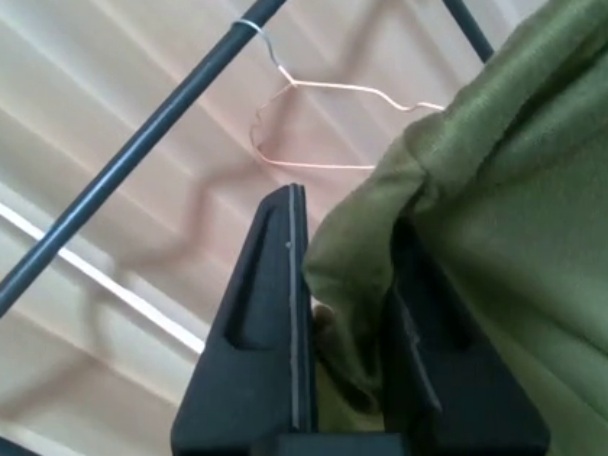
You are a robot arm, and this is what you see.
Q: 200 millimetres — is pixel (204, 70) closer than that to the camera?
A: Nope
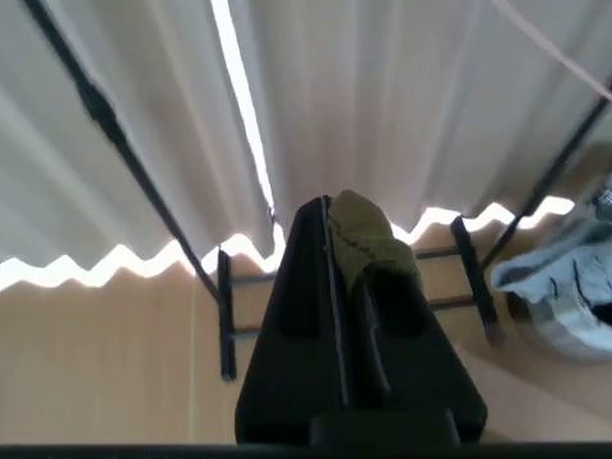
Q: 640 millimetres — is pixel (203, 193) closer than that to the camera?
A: Nope
